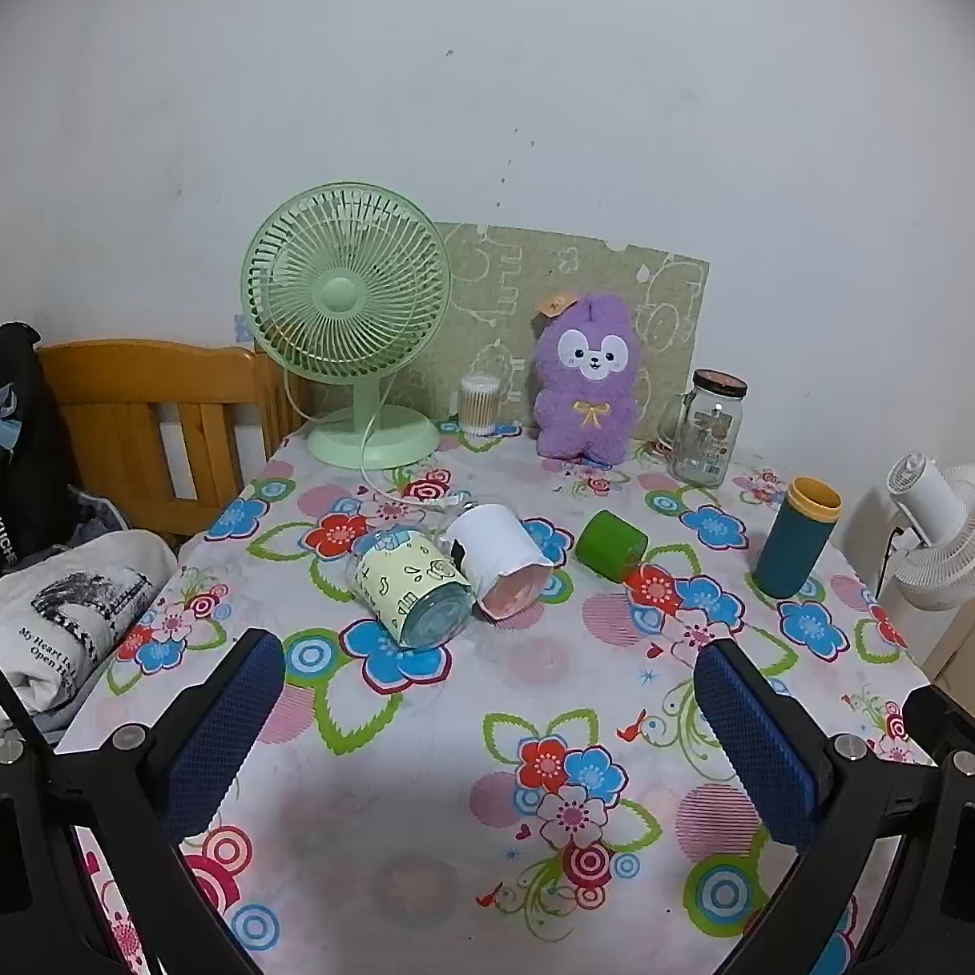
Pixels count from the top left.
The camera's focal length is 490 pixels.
Is a leftward move in the image the correct choice for getting from the white cup at (500, 562) to the green desk fan at (350, 318)?
A) no
B) yes
B
Would a robot that believes the small green cup at (612, 545) is further left than the pale yellow patterned cup at (412, 590) in this view be mistaken?
A) yes
B) no
A
Which would survive longer if the image were gradually cropped from the left: the green desk fan at (350, 318) or the purple plush toy at (586, 378)?
A) the purple plush toy
B) the green desk fan
A
